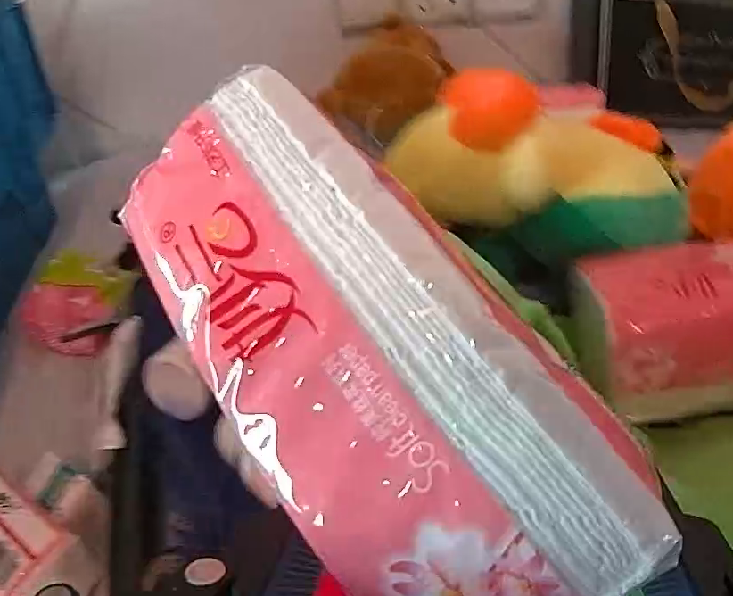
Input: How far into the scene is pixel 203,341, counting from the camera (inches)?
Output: 4.1 in
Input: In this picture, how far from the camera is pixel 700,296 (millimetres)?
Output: 183 mm
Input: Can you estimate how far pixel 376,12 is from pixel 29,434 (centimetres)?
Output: 59.5 cm
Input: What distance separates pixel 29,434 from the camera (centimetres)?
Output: 38.8 cm
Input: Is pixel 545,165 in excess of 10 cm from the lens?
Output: yes
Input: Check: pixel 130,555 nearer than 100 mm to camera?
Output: no
